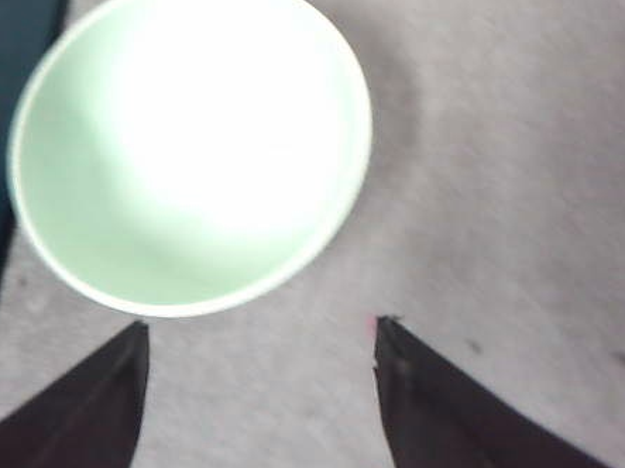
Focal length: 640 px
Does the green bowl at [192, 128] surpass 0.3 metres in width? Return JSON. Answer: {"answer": false}
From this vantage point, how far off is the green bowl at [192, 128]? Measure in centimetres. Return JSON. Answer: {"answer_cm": 30.2}
